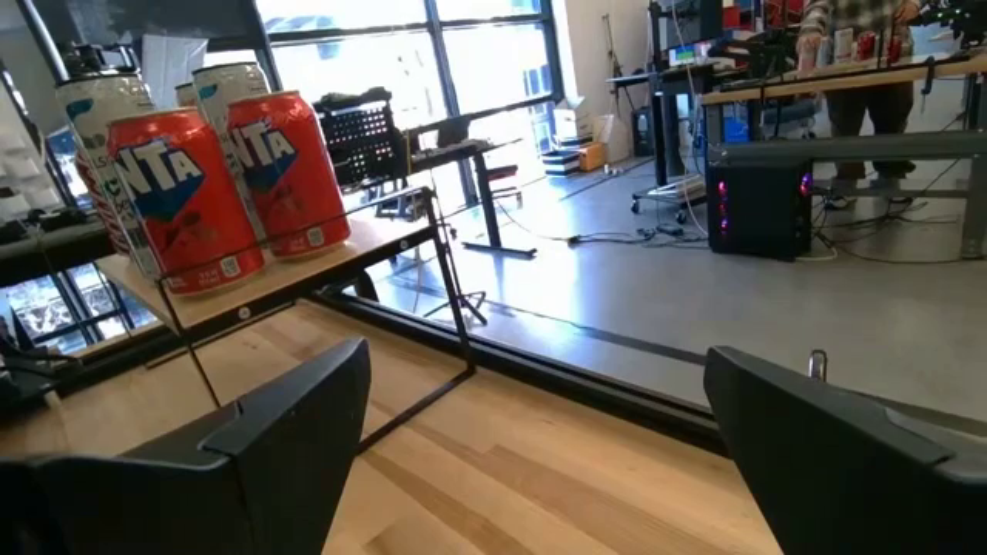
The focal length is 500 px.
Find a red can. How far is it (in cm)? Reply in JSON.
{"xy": [165, 153], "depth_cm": 31.1}
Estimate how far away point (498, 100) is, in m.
4.88
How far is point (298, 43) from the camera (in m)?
3.57
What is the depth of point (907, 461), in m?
0.06
